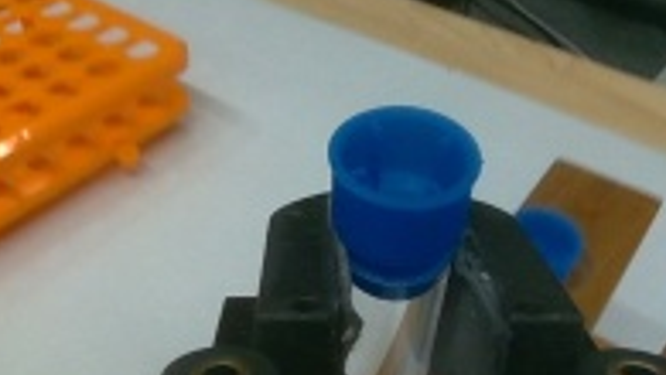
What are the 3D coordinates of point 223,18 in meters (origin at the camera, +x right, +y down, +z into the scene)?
(-0.071, -0.109, 0.485)

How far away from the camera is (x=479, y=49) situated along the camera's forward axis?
50.4 cm

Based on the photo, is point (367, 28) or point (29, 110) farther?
point (367, 28)

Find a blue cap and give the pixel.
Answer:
(404, 199)

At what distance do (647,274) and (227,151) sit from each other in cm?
20.6

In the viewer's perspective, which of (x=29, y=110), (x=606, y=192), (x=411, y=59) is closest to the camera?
(x=606, y=192)

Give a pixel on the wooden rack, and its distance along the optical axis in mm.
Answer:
[595,213], 225 mm

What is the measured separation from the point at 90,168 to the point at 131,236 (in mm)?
40

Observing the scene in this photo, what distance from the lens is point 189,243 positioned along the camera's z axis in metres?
0.329

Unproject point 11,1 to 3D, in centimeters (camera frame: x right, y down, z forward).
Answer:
(-17.2, -9.9, 39.5)

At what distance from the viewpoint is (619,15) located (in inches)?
73.70

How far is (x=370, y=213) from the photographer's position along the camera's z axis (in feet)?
0.225

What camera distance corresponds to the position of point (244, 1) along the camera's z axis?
504 mm

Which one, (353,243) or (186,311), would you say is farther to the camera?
(186,311)

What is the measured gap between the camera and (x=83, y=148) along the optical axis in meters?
0.345

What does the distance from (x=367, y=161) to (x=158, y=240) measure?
0.270 m

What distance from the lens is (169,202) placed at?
34.9 centimetres

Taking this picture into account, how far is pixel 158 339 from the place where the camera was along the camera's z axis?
0.947 ft
